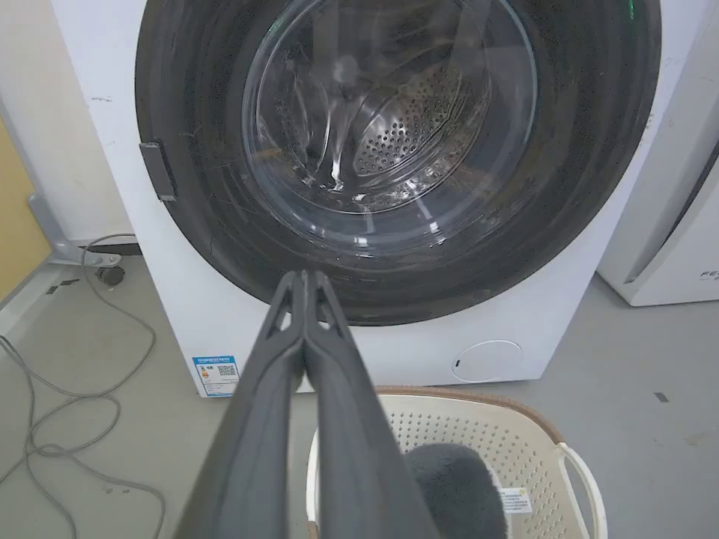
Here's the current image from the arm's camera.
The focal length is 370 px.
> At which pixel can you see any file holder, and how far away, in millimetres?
Not in the image
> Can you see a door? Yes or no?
Yes
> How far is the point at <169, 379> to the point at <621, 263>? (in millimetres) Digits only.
1008
